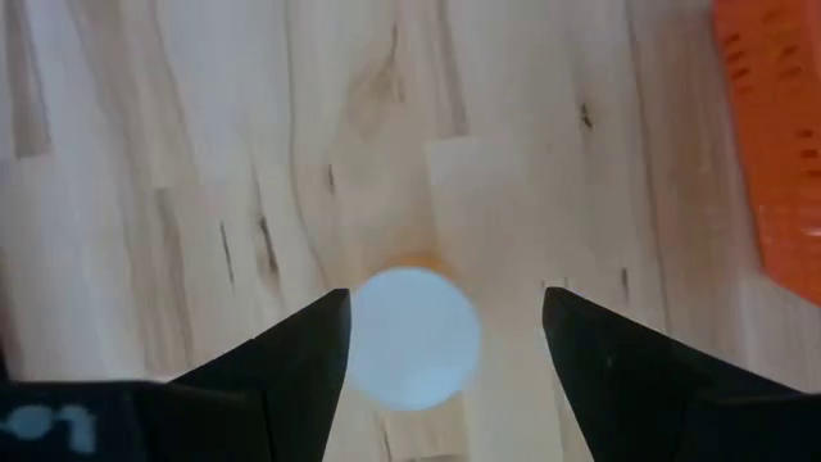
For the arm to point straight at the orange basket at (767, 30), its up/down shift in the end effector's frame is 0.074m up.
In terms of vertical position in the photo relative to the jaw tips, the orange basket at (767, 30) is further up.
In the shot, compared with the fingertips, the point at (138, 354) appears lower.
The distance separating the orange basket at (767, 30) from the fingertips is 0.151m.
